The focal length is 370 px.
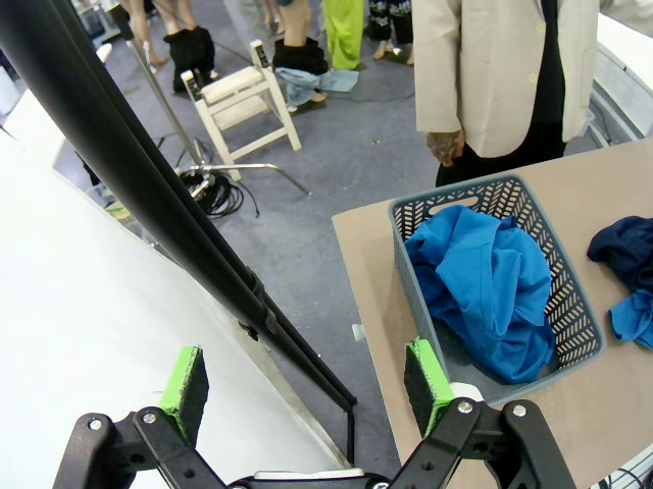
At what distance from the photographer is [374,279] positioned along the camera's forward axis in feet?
1.929

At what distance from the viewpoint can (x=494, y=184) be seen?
0.513 metres

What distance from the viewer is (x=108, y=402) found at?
453 millimetres

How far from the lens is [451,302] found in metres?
0.505

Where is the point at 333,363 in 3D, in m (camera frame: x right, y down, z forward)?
(0.049, 0.434, 1.392)

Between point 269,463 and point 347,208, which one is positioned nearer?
point 269,463

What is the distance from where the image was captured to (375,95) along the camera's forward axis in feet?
6.897

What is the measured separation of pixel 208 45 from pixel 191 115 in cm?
56.4

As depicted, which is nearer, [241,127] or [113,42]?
[241,127]

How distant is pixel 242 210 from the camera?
5.943 ft

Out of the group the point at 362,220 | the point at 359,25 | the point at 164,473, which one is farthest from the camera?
the point at 359,25

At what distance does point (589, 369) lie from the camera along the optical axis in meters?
0.454

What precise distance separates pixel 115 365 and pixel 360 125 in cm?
178.6

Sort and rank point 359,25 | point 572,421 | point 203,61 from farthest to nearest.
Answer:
point 203,61
point 359,25
point 572,421

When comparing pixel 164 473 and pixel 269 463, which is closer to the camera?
pixel 164 473

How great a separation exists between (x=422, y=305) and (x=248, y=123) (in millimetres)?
1983

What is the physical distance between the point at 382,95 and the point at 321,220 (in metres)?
0.966

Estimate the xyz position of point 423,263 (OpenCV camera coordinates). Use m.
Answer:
(0.151, 0.018, 0.526)

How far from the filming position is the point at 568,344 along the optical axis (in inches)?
17.30

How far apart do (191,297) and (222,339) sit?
0.655 ft

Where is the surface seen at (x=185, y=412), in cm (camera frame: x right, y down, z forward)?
(-4.2, 5.0, 10.3)

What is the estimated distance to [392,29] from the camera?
2221 millimetres

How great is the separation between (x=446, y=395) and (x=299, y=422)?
1251mm
